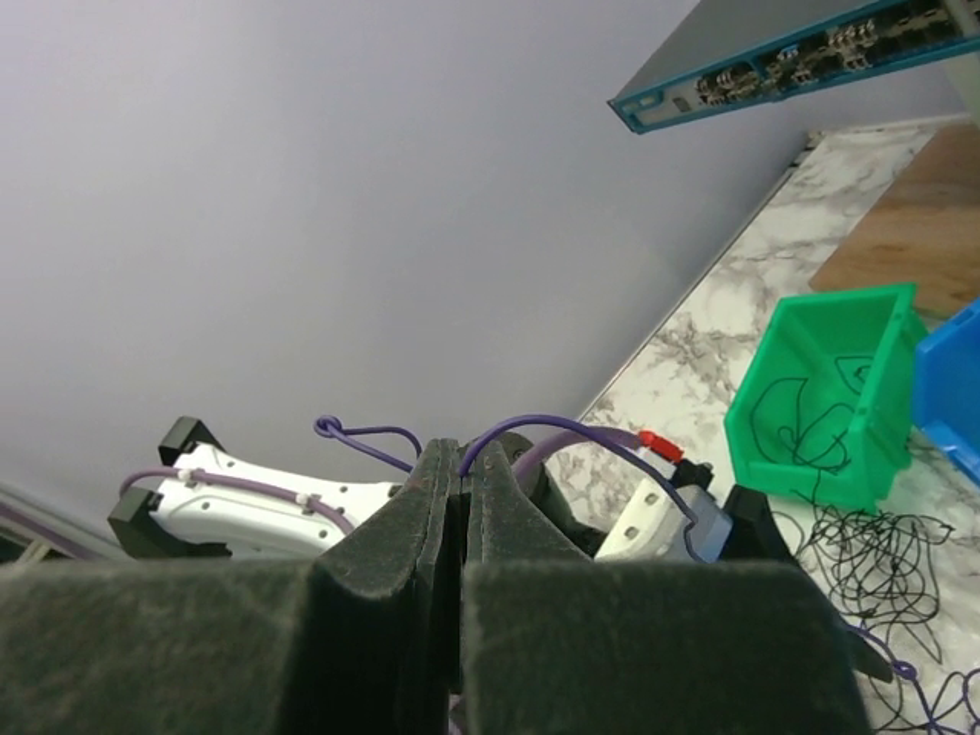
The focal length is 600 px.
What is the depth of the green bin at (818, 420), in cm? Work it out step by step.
Actual size ≈ 18.2 cm
Edge pixels: (810, 500), (835, 293)
Apparent size = √((835 - 810)² + (500 - 293)²) = 209 px
Distance = focal length · actual size / apparent size = 600 · 18.2 / 209 = 52.2 cm
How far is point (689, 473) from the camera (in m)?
0.264
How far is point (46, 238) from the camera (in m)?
0.657
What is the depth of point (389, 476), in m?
0.841
